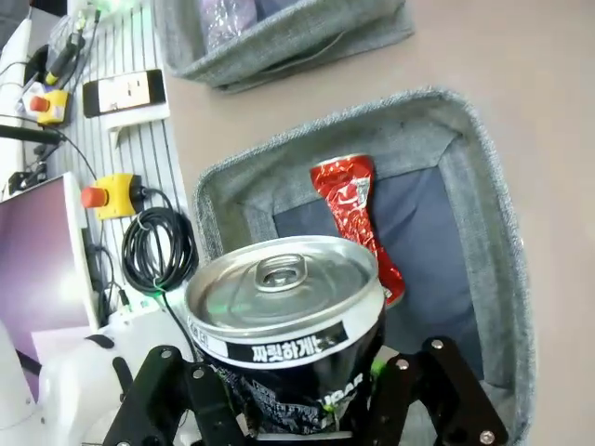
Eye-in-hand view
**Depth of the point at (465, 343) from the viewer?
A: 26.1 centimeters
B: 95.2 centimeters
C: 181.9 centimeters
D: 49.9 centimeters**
A

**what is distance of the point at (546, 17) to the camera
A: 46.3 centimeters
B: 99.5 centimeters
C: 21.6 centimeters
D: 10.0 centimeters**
C

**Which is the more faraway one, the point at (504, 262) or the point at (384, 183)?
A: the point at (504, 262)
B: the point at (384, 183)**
B

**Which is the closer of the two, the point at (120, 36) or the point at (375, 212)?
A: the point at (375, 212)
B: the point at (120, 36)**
A

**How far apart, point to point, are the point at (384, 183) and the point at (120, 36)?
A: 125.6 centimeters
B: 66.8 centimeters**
B

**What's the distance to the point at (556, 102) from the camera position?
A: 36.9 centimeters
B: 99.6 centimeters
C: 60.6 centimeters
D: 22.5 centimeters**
D

